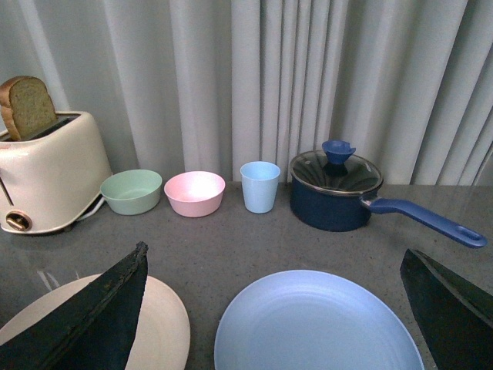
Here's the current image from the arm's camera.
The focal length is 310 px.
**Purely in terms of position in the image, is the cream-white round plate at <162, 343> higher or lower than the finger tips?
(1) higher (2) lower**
2

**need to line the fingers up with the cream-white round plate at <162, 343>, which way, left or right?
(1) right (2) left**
2

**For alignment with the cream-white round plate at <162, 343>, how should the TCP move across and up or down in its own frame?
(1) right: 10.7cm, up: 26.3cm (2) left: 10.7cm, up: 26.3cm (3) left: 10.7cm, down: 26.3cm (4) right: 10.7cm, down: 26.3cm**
3

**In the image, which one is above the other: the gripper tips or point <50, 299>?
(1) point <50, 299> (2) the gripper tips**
2

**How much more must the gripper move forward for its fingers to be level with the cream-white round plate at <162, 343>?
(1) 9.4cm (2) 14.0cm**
2

